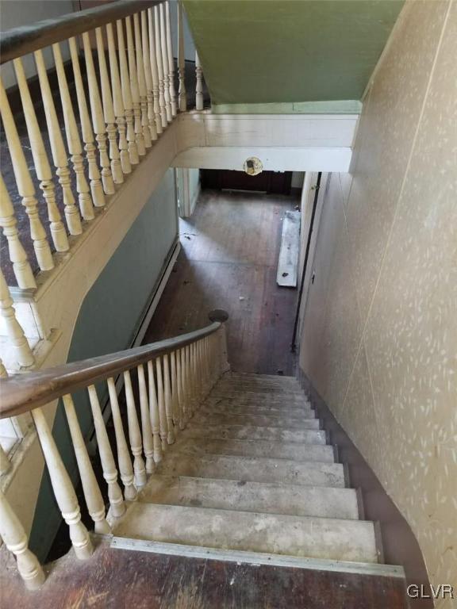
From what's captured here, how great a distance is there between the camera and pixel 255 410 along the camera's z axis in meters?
3.18

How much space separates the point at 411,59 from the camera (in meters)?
1.61

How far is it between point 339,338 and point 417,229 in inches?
48.5

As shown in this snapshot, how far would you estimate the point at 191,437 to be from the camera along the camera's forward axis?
2357mm

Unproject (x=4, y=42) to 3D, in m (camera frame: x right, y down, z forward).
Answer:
(-0.56, -0.66, 1.02)

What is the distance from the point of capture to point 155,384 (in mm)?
2189

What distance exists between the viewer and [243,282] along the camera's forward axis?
628 centimetres

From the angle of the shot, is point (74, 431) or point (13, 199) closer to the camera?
point (74, 431)

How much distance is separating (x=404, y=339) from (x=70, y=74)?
11.1 feet

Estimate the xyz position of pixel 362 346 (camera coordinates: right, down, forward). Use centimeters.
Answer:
(61, 19, 187)

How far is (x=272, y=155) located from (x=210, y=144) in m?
0.47

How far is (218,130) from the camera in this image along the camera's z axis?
9.90 ft

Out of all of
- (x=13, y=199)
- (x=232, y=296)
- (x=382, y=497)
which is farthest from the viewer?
(x=232, y=296)

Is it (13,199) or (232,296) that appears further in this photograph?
(232,296)

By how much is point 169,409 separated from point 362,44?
212 cm

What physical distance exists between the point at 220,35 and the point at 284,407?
8.73ft

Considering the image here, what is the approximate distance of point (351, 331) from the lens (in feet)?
7.11

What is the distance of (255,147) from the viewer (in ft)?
9.98

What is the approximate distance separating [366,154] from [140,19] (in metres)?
1.45

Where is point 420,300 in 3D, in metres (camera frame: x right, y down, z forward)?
(0.57, -0.01, 1.22)

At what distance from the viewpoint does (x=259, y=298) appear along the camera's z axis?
6.02 m

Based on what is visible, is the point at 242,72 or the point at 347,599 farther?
the point at 242,72

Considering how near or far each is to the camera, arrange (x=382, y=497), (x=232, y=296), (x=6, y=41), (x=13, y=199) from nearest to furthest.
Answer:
1. (x=6, y=41)
2. (x=382, y=497)
3. (x=13, y=199)
4. (x=232, y=296)
